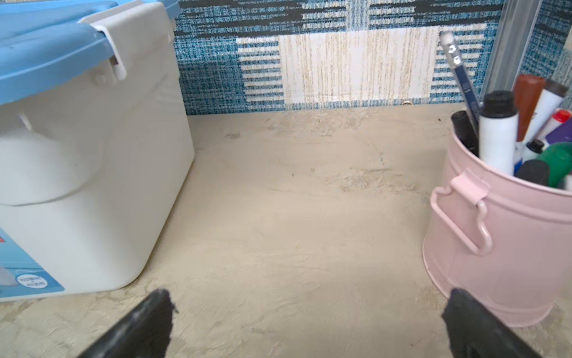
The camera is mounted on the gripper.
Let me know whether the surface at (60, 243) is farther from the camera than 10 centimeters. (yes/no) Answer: yes
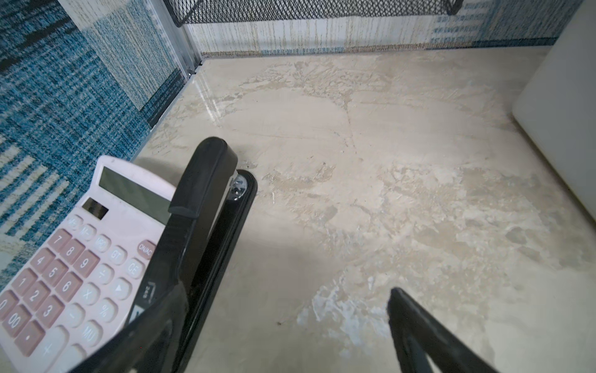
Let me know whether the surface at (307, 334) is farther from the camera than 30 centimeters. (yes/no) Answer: no
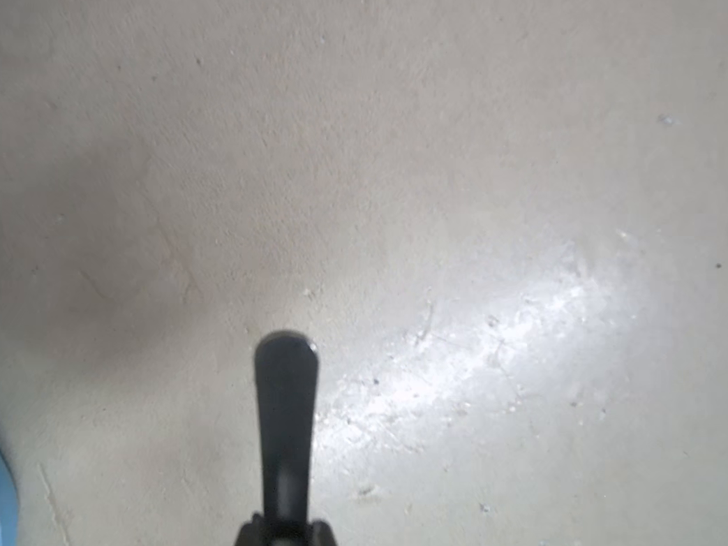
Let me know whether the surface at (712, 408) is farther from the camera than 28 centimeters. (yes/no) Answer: no
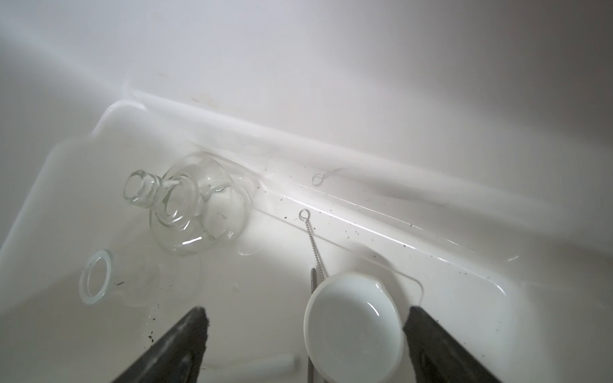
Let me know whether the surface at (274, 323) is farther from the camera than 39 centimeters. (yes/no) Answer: no
